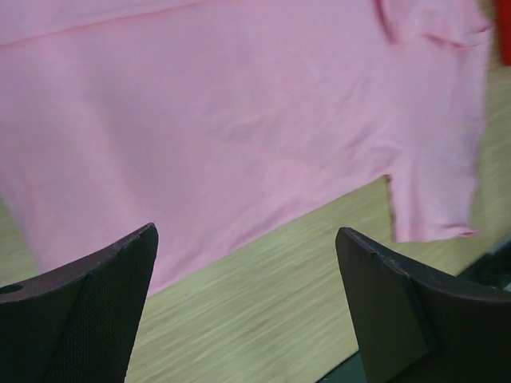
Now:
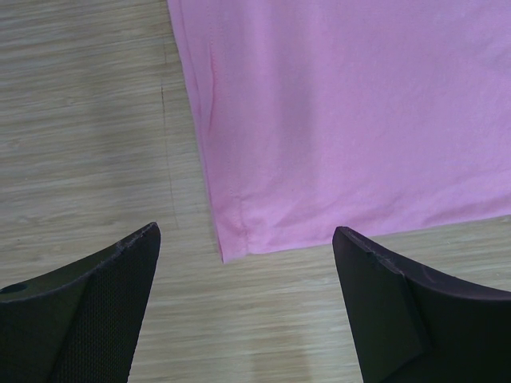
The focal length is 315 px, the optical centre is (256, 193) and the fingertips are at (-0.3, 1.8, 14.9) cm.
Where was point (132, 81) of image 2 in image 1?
out of view
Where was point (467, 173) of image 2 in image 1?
[245, 206]
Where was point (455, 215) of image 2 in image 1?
[248, 236]
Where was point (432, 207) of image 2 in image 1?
[231, 236]
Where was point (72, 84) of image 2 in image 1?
out of view
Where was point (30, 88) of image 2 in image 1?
out of view
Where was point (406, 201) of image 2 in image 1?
[210, 238]
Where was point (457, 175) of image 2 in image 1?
[239, 209]
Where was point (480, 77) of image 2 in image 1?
[225, 147]
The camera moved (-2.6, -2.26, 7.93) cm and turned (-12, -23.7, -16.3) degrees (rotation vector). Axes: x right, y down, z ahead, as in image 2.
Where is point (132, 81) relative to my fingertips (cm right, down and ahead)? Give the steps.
Same point in image 1: out of view, so can't triangulate
Depth by eye ~ 20.1 cm
Right of the camera = (x - centre x) * depth / focal length = (132 - 256) * 20.1 / 315 = -7.9 cm
Down from the camera = (y - centre y) * depth / focal length = (81 - 193) * 20.1 / 315 = -7.1 cm
From the fingertips = (right, down, depth) - fingertips = (-7.9, -7.1, 20.1) - (-0.3, 1.8, 14.9) = (-7.6, -8.9, 5.2) cm
Between the fingers? no
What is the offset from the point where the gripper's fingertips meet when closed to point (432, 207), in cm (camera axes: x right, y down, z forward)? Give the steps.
Same point in image 1: (231, 236)
Lens distortion: small
With the camera's turn undone = (231, 236) rotated by (12, 23.7, 16.3) degrees = (362, 180)
Shift in x = 362 - 432 = -70 px
Pixels from centre = 362 - 256 = 106 px
Depth = (focal length * move right - pixels from centre * move ahead) / shift = (315 * (-2.6) - 106 * 7.93) / (-70) = (-819 - 840.58) / (-70) = -1659.58 / (-70) = 23.7 cm
Right of the camera ~ 13.4 cm
Down from the camera ~ 1.1 cm
From the fingertips = (right, down, depth) - fingertips = (13.4, 1.1, 23.7) - (-0.3, 1.8, 14.9) = (13.7, -0.7, 8.8) cm
Between the fingers? no
